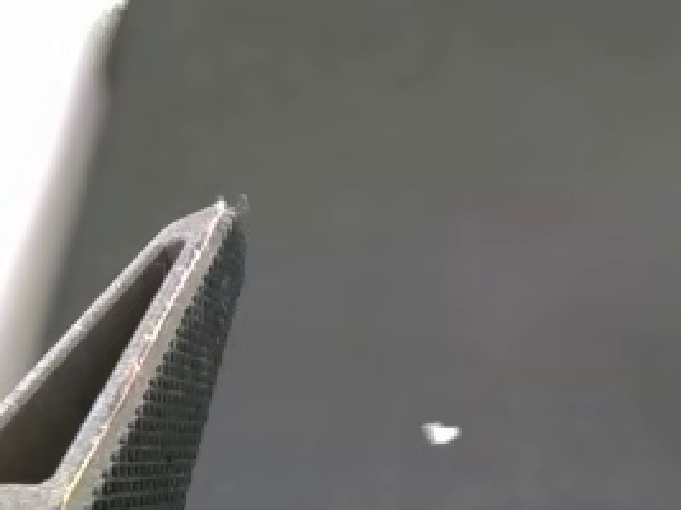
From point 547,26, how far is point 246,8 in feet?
0.849

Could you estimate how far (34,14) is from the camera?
78.0cm

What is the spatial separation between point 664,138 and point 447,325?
0.210 metres

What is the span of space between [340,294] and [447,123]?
0.531 ft

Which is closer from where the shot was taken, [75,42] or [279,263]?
[279,263]

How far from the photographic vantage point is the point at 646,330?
469 mm

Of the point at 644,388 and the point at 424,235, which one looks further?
the point at 424,235

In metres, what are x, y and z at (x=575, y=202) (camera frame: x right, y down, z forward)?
(0.158, -0.036, 0.541)

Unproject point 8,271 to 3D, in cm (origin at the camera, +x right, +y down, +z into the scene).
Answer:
(-22.3, 1.3, 60.8)

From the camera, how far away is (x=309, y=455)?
470 millimetres

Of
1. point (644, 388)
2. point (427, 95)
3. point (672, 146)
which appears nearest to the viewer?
point (644, 388)

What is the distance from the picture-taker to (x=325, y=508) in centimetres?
44.7

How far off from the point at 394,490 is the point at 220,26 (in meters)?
0.448

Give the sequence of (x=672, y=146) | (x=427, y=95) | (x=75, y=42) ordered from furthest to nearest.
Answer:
(x=75, y=42) > (x=427, y=95) > (x=672, y=146)

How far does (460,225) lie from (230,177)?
17.9 cm

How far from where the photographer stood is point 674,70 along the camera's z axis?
591 mm

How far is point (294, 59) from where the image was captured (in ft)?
2.260

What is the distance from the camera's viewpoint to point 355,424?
18.76 inches

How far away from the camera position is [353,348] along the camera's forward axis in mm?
510

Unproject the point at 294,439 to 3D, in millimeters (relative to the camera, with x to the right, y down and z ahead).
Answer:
(-25, 107, 479)

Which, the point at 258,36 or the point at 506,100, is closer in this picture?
the point at 506,100

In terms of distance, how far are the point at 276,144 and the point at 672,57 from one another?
30.4 cm

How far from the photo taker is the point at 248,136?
0.648m
